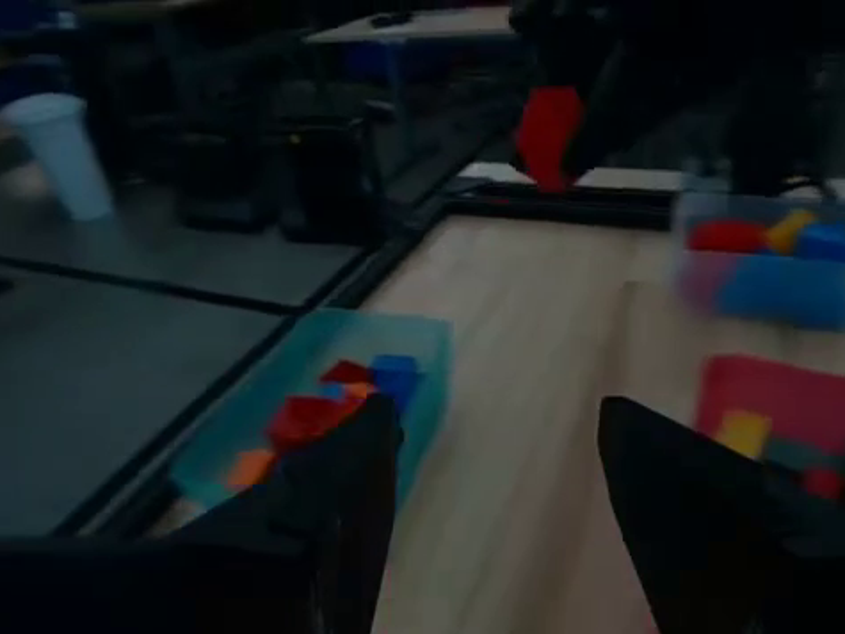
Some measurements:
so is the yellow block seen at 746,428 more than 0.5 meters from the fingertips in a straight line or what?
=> nope
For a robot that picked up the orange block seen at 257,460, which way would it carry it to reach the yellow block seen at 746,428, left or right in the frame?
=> right
